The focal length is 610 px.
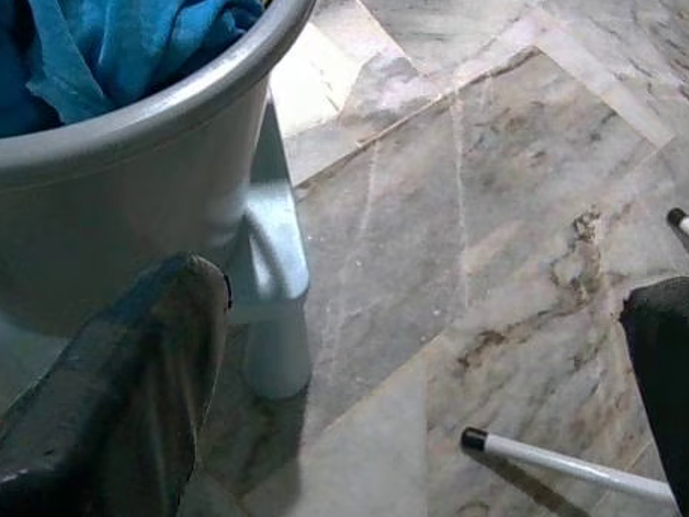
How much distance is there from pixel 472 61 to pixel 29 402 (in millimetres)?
1147

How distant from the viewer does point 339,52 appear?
106.7 centimetres

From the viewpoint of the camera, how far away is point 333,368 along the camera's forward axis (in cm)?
83.0

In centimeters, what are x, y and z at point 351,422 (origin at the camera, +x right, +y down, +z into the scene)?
(1.0, 21.8, 80.4)

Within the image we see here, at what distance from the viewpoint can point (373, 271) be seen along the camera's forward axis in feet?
2.955

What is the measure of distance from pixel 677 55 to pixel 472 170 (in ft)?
1.914

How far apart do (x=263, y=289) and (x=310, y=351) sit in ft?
0.934

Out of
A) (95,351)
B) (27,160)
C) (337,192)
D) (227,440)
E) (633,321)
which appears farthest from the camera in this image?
(337,192)

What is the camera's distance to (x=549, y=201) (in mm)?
1006

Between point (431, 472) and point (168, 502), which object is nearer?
point (168, 502)

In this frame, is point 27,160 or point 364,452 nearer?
point 27,160

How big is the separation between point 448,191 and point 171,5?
2.502 feet

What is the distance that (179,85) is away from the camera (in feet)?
0.832

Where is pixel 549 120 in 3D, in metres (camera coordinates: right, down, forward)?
(0.370, -0.249, 1.084)

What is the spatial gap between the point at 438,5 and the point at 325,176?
1.502 ft

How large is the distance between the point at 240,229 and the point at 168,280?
1.636 ft

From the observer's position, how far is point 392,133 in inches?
39.82

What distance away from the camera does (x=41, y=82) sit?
0.250m

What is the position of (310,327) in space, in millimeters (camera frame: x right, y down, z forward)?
(-46, 96, 849)

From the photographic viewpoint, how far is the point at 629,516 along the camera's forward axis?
2.683ft

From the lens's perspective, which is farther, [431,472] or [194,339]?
[431,472]

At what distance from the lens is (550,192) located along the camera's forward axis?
3.329 feet

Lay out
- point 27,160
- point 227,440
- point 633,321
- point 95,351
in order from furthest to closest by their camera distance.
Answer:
1. point 227,440
2. point 27,160
3. point 633,321
4. point 95,351
